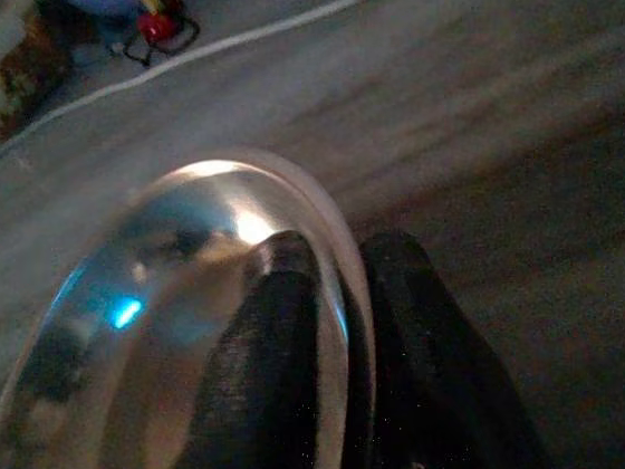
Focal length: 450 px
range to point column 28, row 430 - 14.3 centimetres
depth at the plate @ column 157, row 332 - 16.1 centimetres
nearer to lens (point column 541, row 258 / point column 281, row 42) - point column 541, row 258
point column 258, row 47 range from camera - 25.6 centimetres
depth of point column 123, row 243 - 16.3 centimetres
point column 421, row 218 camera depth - 13.3 centimetres
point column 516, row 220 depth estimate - 11.8 centimetres
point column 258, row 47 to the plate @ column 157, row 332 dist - 17.4 centimetres
